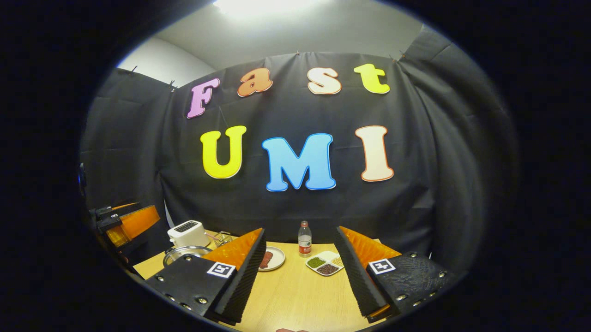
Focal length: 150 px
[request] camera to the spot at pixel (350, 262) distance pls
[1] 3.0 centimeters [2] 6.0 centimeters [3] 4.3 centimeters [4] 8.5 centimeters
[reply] 4
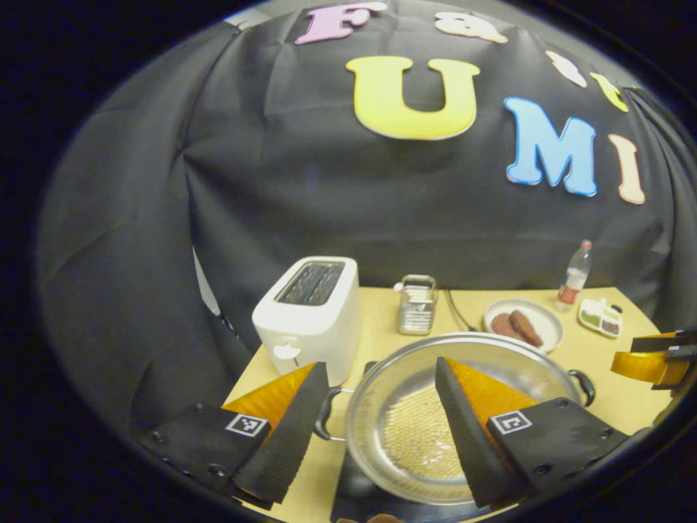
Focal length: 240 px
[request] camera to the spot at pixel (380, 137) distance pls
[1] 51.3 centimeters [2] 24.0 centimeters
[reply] 1
